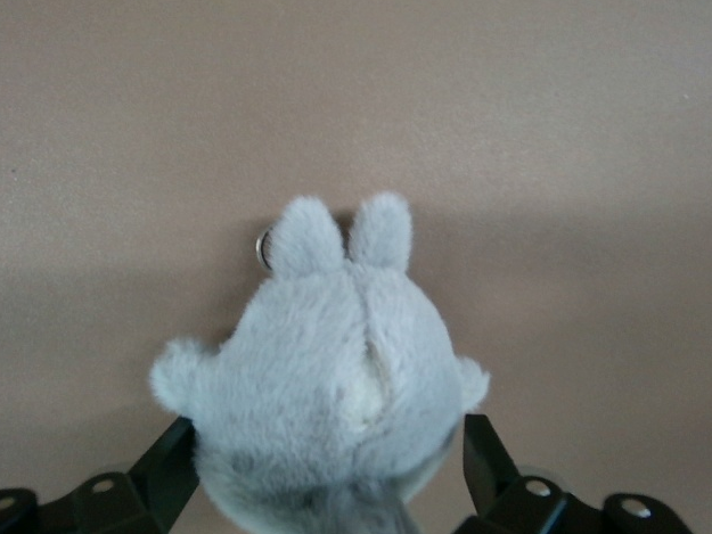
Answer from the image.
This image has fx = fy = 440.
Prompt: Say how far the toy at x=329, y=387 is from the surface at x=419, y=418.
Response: That's roughly 2.8 cm.

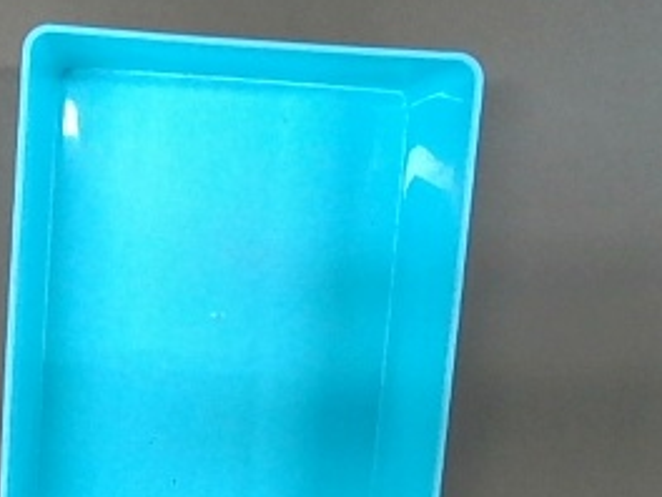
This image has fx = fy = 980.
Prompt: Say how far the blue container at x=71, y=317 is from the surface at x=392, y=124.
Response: That's roughly 23.7 cm.

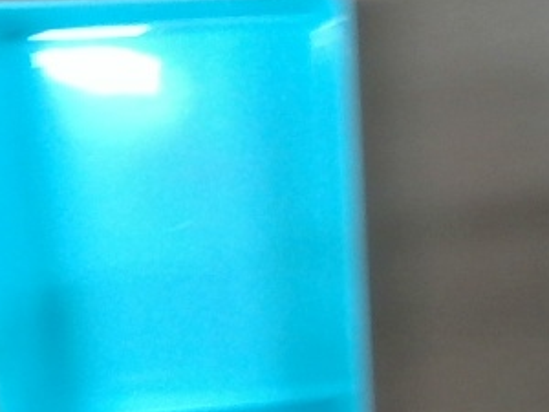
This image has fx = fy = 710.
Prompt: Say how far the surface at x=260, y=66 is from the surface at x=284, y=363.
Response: That's roughly 23.2 cm.

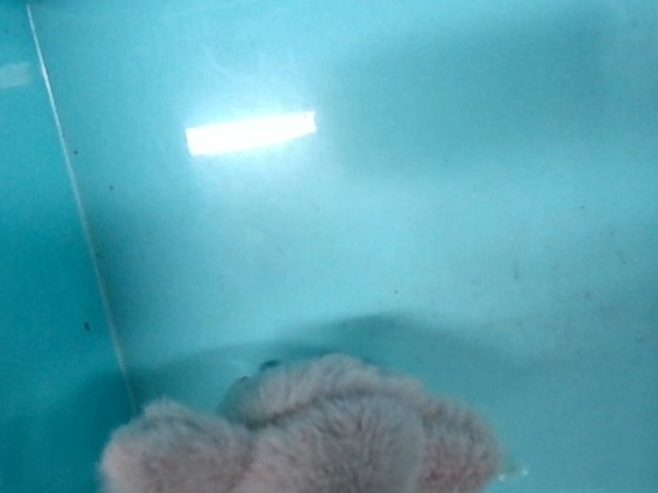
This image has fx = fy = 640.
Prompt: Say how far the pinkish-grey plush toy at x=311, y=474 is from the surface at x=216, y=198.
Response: That's roughly 8.2 cm.

